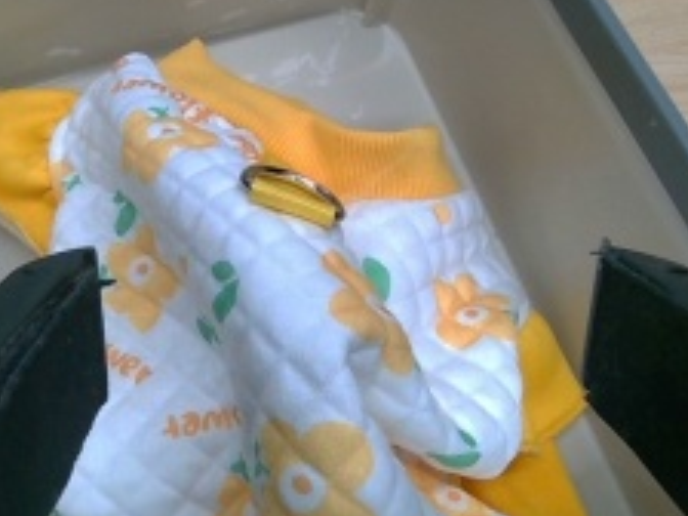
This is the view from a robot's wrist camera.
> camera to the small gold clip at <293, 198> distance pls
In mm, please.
148
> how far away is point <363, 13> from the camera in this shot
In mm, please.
265
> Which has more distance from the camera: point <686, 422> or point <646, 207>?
point <646, 207>
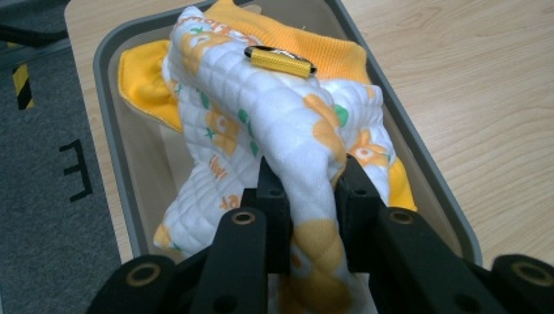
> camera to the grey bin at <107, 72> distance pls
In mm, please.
212
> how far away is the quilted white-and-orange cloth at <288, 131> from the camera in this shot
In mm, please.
83
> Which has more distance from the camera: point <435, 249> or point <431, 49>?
point <431, 49>
